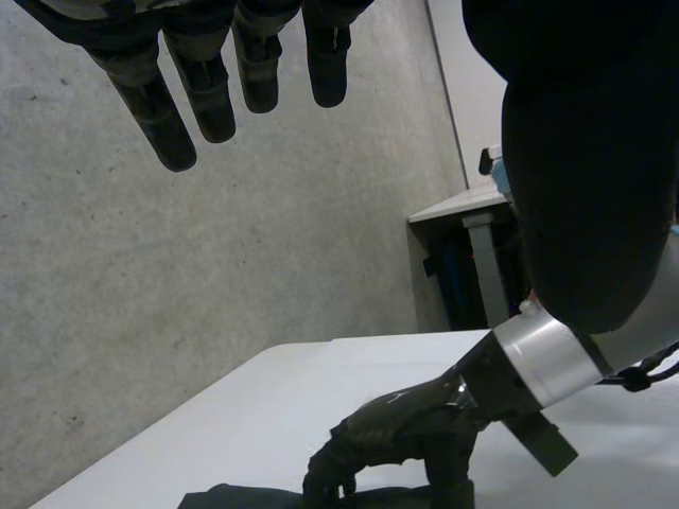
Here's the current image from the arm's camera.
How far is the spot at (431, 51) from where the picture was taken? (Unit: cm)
The spot at (431, 51) sits about 247.5 centimeters away.
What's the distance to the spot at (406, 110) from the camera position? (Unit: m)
Looks like 2.010 meters.
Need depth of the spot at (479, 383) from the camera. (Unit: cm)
Depth: 28.4 centimeters.
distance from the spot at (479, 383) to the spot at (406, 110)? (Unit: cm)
~191.5 centimeters
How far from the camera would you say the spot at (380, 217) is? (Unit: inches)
About 62.9 inches.
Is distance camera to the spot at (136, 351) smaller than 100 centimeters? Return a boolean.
true
